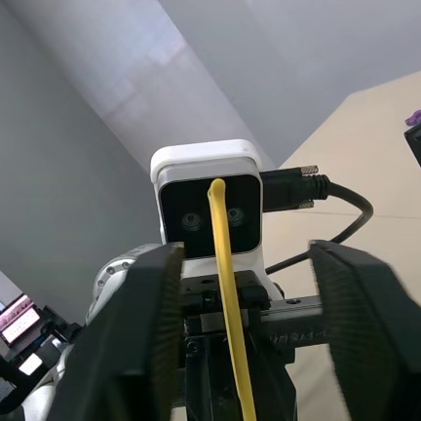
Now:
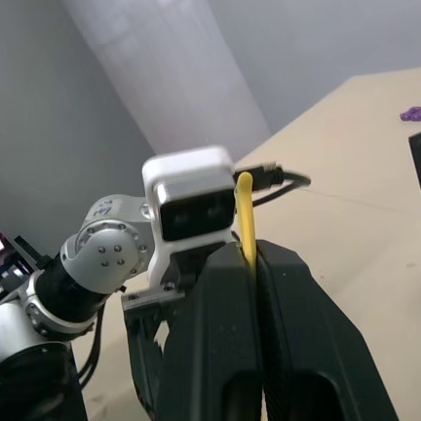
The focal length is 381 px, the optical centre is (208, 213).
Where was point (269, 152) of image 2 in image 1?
hidden
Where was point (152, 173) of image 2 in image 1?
moved
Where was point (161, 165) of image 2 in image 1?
moved
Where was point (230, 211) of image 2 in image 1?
moved
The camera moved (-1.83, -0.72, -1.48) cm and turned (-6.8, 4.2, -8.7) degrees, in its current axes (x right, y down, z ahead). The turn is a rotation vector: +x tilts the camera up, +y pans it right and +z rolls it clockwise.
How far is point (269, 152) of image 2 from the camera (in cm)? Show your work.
Match in image 1: hidden, so can't triangulate
Depth ≈ 75.5 cm
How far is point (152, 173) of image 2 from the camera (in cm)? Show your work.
Match in image 1: it moved, so can't triangulate
Depth ≈ 18.8 cm
